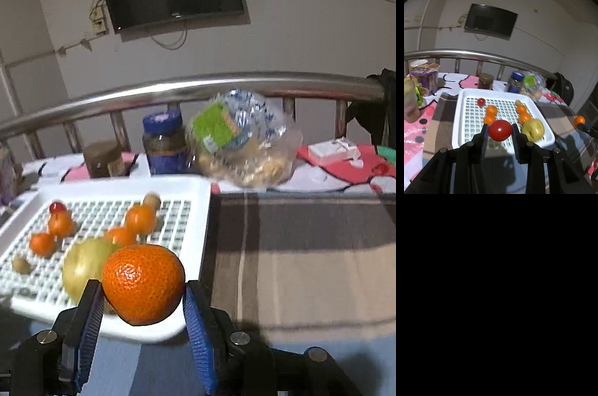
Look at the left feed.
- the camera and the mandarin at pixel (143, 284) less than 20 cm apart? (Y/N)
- Y.
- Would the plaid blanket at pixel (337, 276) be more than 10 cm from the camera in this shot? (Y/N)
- Y.
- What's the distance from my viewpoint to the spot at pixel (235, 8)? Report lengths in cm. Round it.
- The spot at pixel (235, 8) sits about 118 cm away.
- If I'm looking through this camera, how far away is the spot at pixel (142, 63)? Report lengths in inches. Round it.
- It's about 59 in away.
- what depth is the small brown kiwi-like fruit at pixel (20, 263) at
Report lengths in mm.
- Depth: 275 mm.
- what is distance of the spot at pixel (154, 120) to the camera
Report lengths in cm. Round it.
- About 40 cm from the camera.
